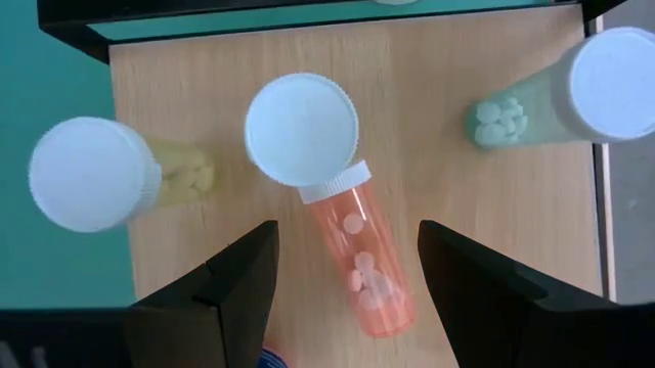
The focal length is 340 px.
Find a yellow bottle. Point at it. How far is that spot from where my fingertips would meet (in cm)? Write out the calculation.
Where the fingertips would meet: pixel (357, 240), depth: about 10.9 cm
Yellow bottle: pixel (97, 175), depth: about 7.4 cm
Ahead = object depth - fingertip depth = 7.4 - 10.9 = -3.5 cm
Right of the fingertips: about -6.1 cm
Down from the fingertips: about -2.0 cm
Straight-line distance = sqrt(ahead^2 + right^2 + down^2) = sqrt((-3.5)^2 + (-6.1)^2 + (-2.0)^2) = 7.3 cm
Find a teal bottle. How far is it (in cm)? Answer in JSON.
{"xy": [573, 97], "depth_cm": 7.8}
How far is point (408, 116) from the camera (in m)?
0.138
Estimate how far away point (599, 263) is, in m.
0.140
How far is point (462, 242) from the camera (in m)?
0.088
